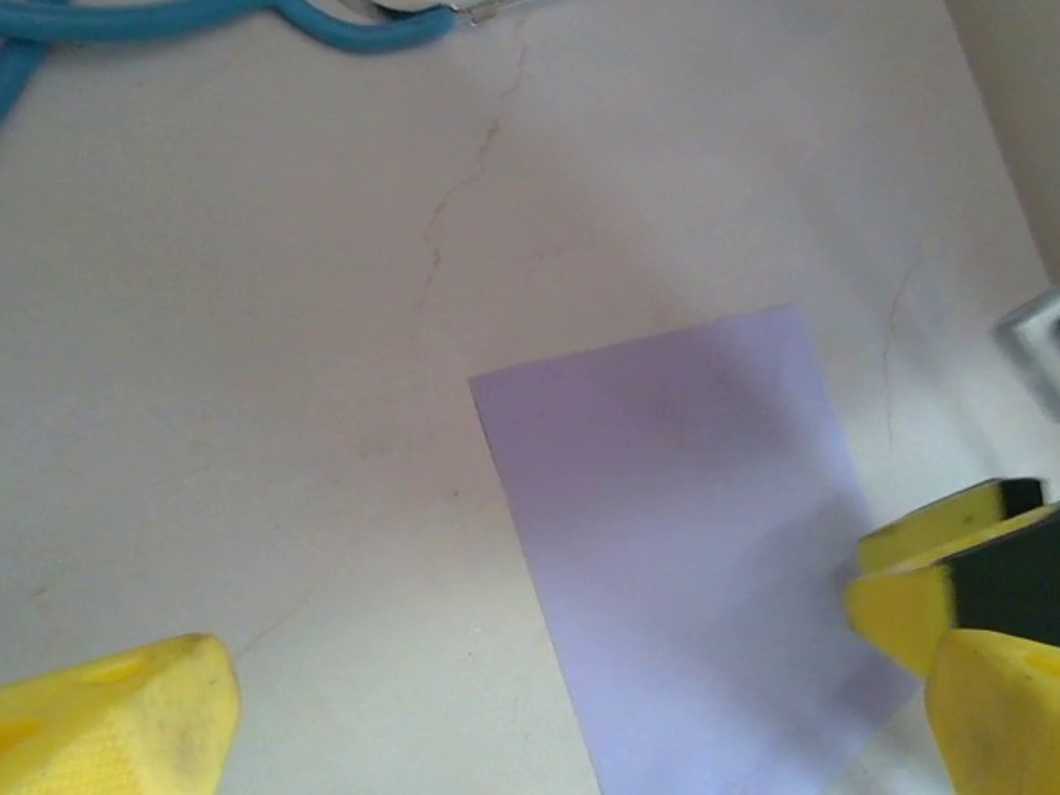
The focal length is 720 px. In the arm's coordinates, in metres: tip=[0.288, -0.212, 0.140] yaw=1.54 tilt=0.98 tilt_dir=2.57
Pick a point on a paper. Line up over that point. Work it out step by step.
Paper: pixel (687, 508)
Where the gripper would land: (297, 666)
Gap right in the picture ≈ 0.144 m
Gap up in the picture ≈ 0.057 m
Picture right, in the arm's axes = (cos(yaw), sin(yaw)) = (cos(1.54), sin(1.54)) = (0.031, 1.000)
Picture up, in the arm's axes = (-sin(yaw), cos(yaw)) = (-1.000, 0.031)
Move = gap right × picture right + gap up × picture up = 0.144 × (0.031, 1.000) + 0.057 × (-1.000, 0.031) = (-0.053, 0.146) m
New position = tip + move = (0.288, -0.212) + (-0.053, 0.146) = (0.235, -0.066) m
Distance to move = √((-0.053)² + 0.146²) = 0.155 m
Lined up before moving (within 0.02 m)? 0.155 ≥ 0.02, so no
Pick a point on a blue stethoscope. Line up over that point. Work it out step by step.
Blue stethoscope: pixel (32, 22)
Where the gripper would land: (297, 666)
Gap right in the picture ≈ -0.088 m
Gap up in the picture ≈ 0.151 m
Picture right, in the arm's axes = (cos(yaw), sin(yaw)) = (cos(1.54), sin(1.54)) = (0.031, 1.000)
Picture up, in the arm's axes = (-sin(yaw), cos(yaw)) = (-1.000, 0.031)
Move = gap right × picture right + gap up × picture up = -0.088 × (0.031, 1.000) + 0.151 × (-1.000, 0.031) = (-0.154, -0.083) m
New position = tip + move = (0.288, -0.212) + (-0.154, -0.083) = (0.134, -0.295) m
Distance to move = √((-0.154)² + (-0.083)²) = 0.175 m
Lined up before moving (within 0.02 m)? 0.175 ≥ 0.02, so no
